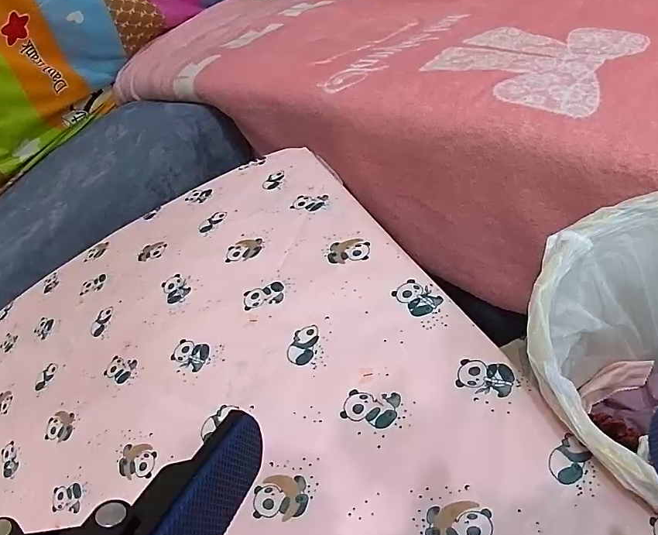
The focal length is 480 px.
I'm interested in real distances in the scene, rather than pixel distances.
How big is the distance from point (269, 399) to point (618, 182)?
0.311 meters

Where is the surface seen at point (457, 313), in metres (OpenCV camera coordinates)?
(0.083, 0.030, 0.302)

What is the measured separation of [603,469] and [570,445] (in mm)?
23

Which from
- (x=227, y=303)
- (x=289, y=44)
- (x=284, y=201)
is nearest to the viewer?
(x=227, y=303)

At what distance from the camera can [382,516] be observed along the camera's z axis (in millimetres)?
222

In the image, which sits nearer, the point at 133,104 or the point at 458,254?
the point at 458,254

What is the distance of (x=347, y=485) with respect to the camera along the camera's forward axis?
240mm

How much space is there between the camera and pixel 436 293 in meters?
0.320

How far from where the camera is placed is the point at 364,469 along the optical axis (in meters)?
0.245

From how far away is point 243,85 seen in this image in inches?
25.87

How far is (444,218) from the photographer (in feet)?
1.625

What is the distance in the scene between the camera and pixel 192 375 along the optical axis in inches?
13.02

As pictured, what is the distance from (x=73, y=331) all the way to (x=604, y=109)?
53.5 centimetres

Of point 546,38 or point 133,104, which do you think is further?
point 133,104

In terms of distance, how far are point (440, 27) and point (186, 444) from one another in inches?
23.76

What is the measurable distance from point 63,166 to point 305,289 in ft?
2.365

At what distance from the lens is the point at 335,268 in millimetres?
365

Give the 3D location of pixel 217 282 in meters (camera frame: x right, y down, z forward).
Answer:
(-0.096, 0.012, 0.397)

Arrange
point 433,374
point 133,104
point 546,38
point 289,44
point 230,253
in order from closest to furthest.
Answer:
1. point 433,374
2. point 230,253
3. point 546,38
4. point 289,44
5. point 133,104

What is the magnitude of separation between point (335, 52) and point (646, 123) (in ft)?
1.384

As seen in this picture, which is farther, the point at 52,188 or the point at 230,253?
the point at 52,188

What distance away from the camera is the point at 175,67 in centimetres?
82.7

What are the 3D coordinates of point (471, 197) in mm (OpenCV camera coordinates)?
(138, -70, 450)
